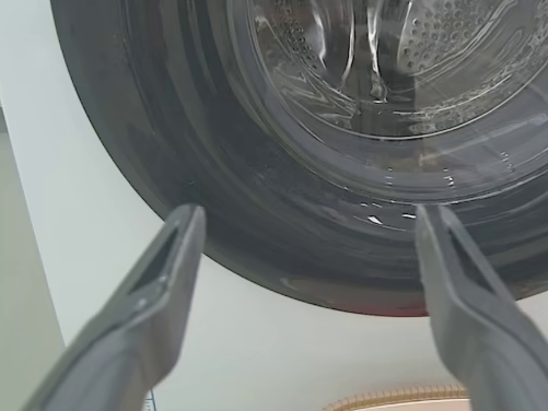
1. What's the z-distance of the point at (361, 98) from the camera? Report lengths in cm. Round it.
Roughly 42 centimetres.
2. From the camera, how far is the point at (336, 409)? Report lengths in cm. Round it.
Roughly 47 centimetres.
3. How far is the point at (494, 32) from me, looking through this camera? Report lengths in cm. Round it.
Roughly 40 centimetres.
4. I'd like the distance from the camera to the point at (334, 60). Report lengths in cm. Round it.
Roughly 40 centimetres.
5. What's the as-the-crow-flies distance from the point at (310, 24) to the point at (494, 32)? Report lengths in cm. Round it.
Roughly 14 centimetres.
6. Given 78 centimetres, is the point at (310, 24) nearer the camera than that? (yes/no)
Yes.
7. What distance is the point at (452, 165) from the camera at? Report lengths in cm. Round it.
Roughly 43 centimetres.
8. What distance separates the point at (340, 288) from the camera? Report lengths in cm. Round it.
Roughly 44 centimetres.
